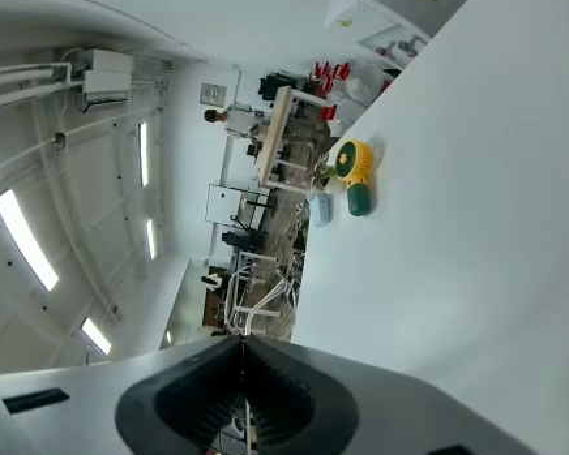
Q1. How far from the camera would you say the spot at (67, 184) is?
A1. 186.3cm

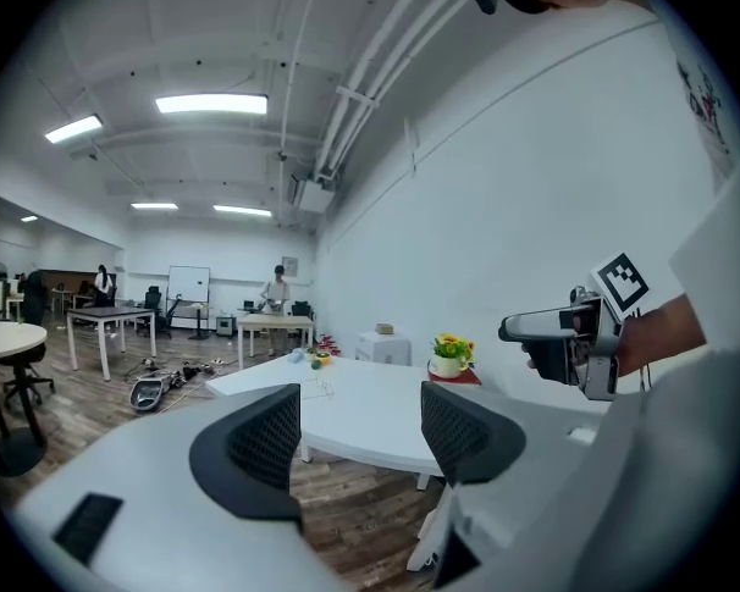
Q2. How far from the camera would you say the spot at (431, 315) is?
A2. 118.1cm

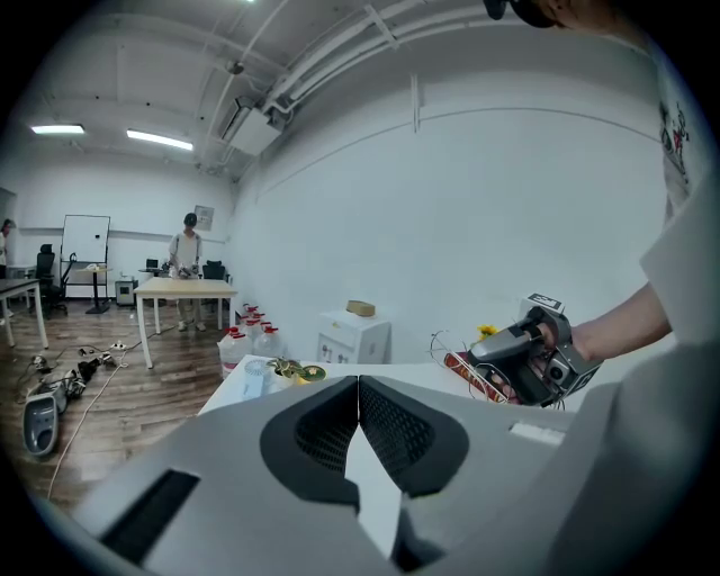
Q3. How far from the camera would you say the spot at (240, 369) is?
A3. 43.0cm

